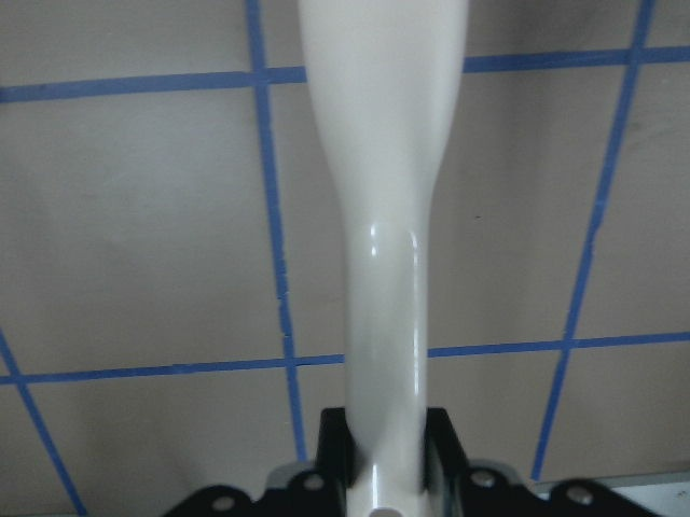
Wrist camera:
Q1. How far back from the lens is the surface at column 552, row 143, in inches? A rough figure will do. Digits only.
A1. 14

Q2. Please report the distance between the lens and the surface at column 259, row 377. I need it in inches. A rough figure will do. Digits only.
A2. 17

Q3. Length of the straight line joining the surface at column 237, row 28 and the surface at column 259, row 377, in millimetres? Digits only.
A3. 285

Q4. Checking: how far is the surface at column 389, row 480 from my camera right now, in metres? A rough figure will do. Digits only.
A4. 0.13

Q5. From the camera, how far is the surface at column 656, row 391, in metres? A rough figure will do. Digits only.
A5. 0.48

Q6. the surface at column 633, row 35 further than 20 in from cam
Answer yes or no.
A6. no

